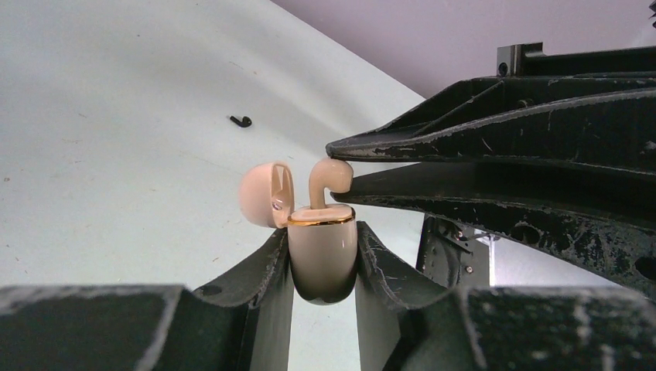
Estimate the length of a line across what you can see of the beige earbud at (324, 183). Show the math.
Real size ≈ 1.7 cm
Edge pixels: (309, 183), (350, 183)
Size in pixels = 350 - 309 = 41 px
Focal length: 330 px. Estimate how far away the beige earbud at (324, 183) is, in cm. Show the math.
Depth = focal length * real size / size in pixels = 330 * 1.7 / 41 = 13.7 cm
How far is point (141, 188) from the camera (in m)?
0.372
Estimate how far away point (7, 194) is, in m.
0.315
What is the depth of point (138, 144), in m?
0.400
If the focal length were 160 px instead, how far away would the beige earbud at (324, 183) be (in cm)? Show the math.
Depth = focal length * real size / size in pixels = 160 * 1.7 / 41 = 6.6 cm
